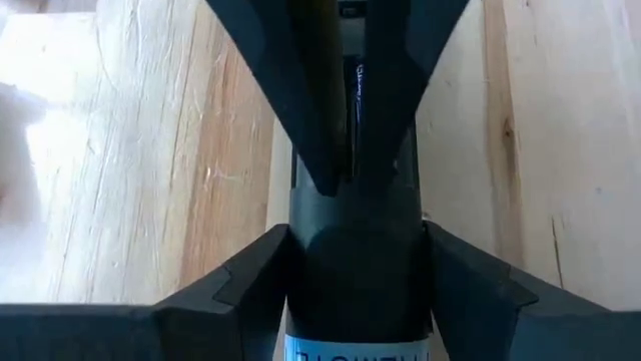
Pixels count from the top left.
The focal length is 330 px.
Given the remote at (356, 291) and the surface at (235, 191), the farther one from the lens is the surface at (235, 191).
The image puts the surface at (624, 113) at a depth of 11.7 cm.
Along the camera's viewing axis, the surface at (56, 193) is 12.8 cm out.
